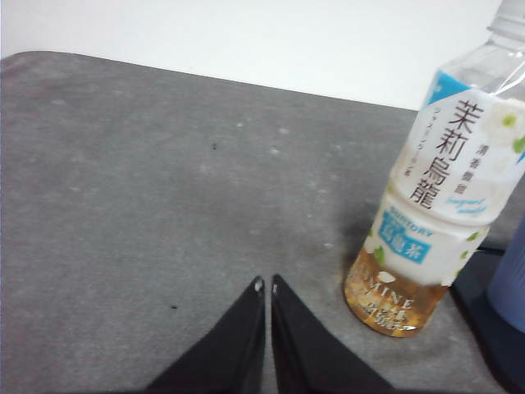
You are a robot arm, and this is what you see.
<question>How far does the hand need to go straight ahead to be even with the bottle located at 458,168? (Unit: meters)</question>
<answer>Estimated 0.079 meters.</answer>
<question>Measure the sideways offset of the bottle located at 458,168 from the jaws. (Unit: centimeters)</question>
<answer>About 9.5 centimeters right.</answer>
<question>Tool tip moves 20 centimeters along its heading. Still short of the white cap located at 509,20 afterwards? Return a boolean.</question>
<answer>false</answer>
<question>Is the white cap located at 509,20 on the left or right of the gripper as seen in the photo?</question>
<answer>That's right.</answer>
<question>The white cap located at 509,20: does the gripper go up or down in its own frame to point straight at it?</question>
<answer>Go up.</answer>
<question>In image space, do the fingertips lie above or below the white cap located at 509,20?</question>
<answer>In the shot, the fingertips are below the white cap located at 509,20.</answer>
